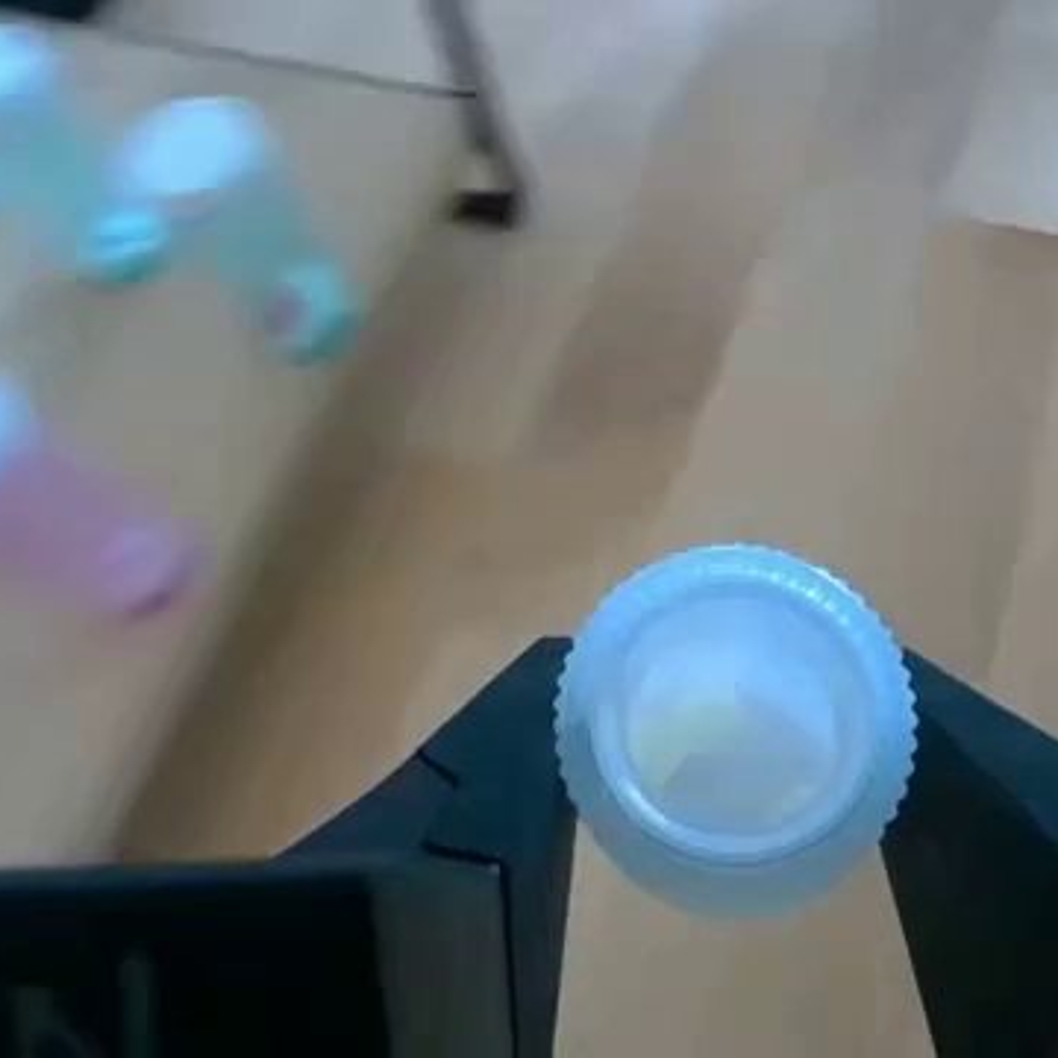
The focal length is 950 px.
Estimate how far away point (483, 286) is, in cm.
30.6
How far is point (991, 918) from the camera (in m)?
0.07
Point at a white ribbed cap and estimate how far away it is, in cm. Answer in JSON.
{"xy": [730, 721], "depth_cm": 8.8}
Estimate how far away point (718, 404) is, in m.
0.28
